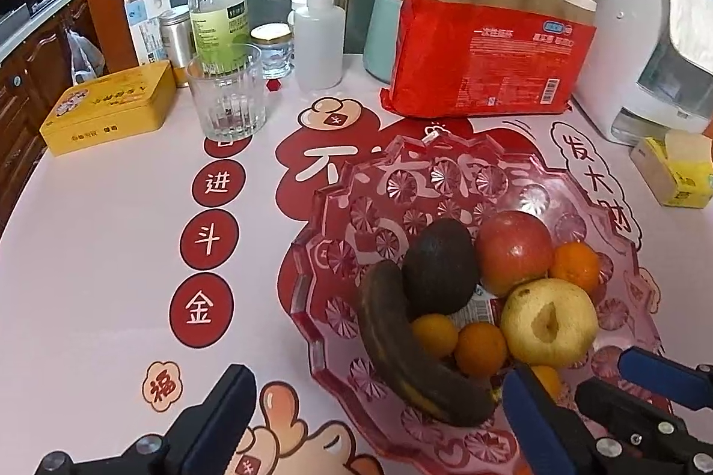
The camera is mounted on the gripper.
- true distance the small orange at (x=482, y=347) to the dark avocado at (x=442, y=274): 2.3 in
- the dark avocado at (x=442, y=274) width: 2.1 in
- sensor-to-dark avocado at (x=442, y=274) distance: 9.8 in
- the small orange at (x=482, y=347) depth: 9.4 in
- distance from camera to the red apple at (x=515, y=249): 10.0 in
